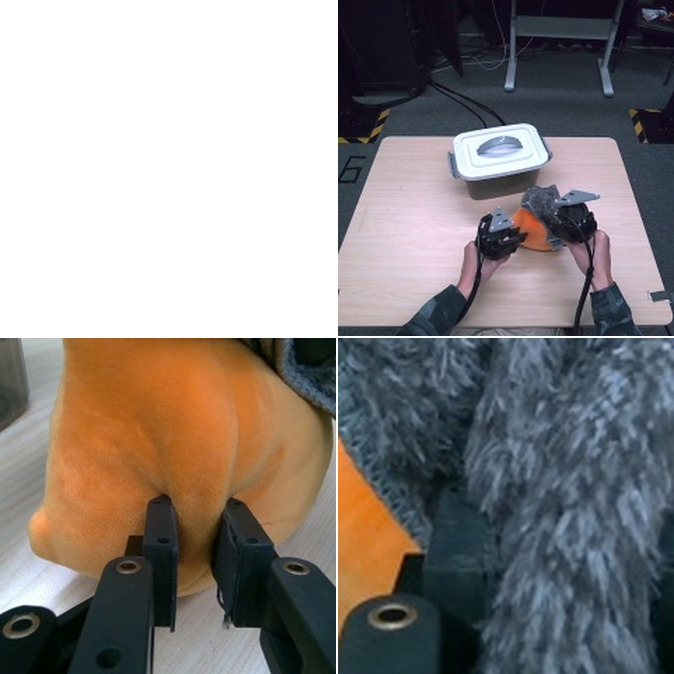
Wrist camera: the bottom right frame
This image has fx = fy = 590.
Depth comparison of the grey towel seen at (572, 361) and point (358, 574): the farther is point (358, 574).
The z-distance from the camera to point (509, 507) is 86mm.
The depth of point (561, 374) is 91mm.
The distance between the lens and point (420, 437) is 98mm.
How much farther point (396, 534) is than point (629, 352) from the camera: 33mm.
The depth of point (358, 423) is 96mm.
